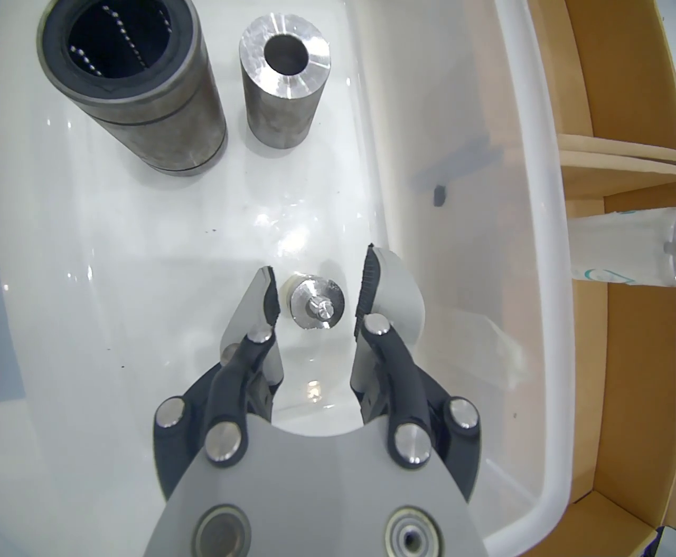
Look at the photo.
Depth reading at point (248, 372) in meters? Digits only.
0.075
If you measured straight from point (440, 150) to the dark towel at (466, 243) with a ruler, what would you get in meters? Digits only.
dark towel not found
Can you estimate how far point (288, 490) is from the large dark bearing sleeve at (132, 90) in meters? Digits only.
0.115
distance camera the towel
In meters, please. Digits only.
not in frame
